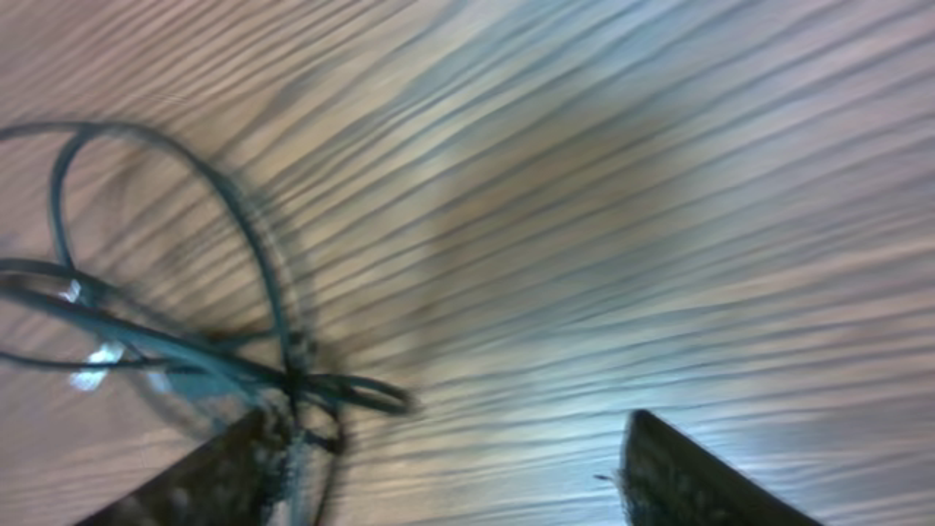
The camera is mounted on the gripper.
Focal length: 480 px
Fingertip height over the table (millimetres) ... 86
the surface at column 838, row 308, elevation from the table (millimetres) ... 0
